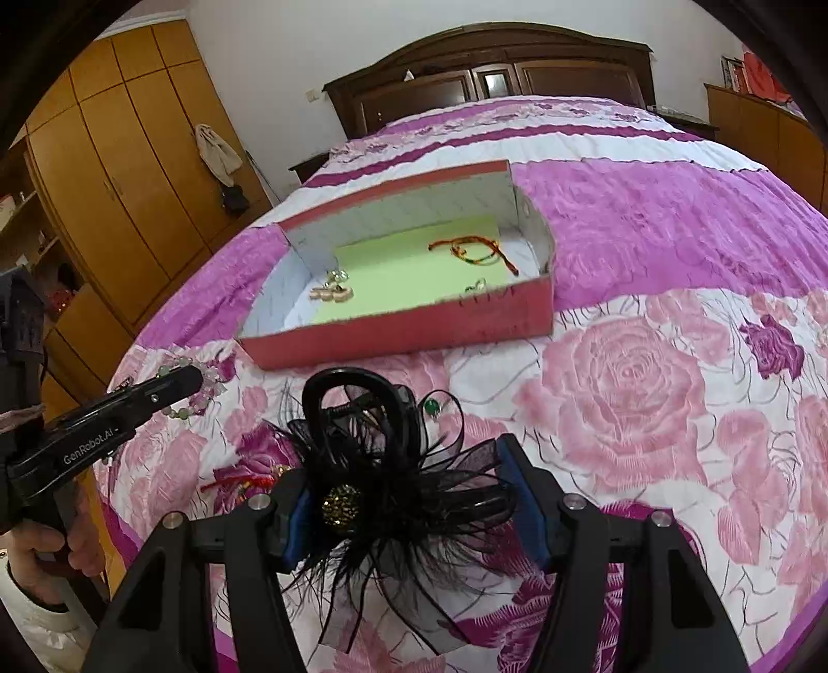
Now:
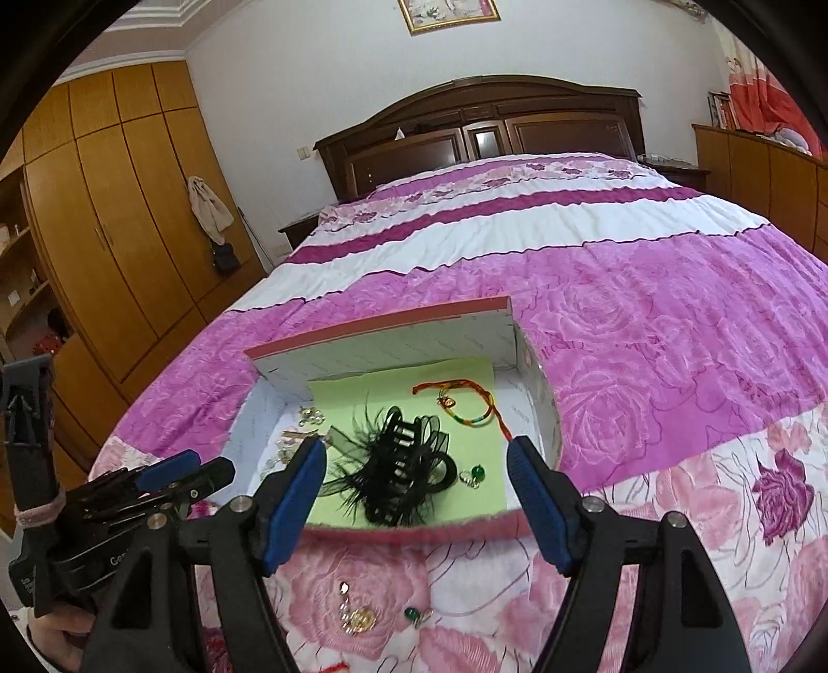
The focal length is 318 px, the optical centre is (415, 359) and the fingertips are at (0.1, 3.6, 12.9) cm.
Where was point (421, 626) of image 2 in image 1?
[442, 416]
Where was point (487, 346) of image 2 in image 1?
[492, 205]
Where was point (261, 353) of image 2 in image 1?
[293, 224]
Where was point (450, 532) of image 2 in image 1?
[464, 315]
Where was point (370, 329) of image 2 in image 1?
[393, 191]
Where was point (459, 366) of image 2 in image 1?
[468, 226]
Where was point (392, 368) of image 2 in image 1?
[410, 229]
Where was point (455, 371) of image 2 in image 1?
[465, 230]
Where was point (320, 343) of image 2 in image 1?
[349, 207]
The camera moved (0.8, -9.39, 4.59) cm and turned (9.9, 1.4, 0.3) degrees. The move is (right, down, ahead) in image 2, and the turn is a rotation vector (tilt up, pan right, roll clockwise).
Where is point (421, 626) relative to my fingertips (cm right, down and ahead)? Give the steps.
Match in image 1: (442, 416)
Lens distortion: too large to triangulate
Depth ≈ 14.4 cm
Right of the camera ≈ 0.4 cm
Down from the camera ≈ 16.4 cm
From the fingertips = (right, down, depth) − fingertips = (0.4, 16.4, 14.4) − (0.1, 3.6, 12.9) = (0.3, 12.8, 1.5) cm
Between the fingers? no
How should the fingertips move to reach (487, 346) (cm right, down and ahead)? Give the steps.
Match in image 1: (492, 205)
Lens distortion: too large to triangulate
Depth ≈ 27.3 cm
Right of the camera = (x − centre x) × depth ÷ focal length = (487 − 415) × 27.3 ÷ 318 = 6.2 cm
Down from the camera = (y − centre y) × depth ÷ focal length = (346 − 359) × 27.3 ÷ 318 = -1.1 cm
From the fingertips = (right, down, depth) − fingertips = (6.2, -1.1, 27.3) − (0.1, 3.6, 12.9) = (6.1, -4.7, 14.4) cm
Between the fingers? no
